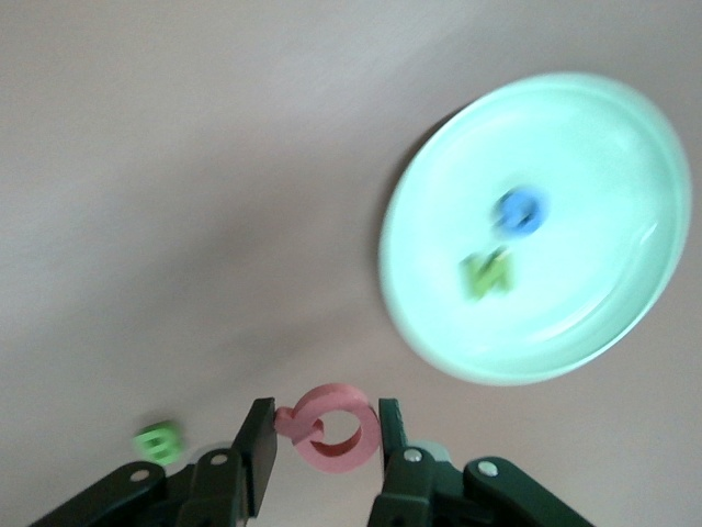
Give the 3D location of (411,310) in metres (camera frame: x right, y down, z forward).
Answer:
(0.038, 0.029, 0.278)

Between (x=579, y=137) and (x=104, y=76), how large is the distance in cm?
28.6

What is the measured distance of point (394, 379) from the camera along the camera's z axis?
0.317m

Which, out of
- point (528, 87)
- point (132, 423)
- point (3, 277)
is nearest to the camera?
point (528, 87)

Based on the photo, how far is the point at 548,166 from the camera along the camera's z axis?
0.274 meters

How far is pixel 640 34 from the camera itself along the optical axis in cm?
25.7

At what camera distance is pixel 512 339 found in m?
0.305

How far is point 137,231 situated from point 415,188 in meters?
0.175

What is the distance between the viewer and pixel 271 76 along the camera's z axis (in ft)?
0.803

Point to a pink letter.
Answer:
(330, 427)

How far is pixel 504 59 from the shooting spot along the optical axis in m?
0.254

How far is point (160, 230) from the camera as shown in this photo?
26.6 cm

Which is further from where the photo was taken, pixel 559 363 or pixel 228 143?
pixel 559 363

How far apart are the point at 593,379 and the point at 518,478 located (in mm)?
281

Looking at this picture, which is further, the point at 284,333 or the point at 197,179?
the point at 284,333

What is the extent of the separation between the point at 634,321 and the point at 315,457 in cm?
24.6

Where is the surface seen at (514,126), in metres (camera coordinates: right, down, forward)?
(0.100, -0.085, 0.261)

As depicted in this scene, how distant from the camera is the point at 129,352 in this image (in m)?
0.289
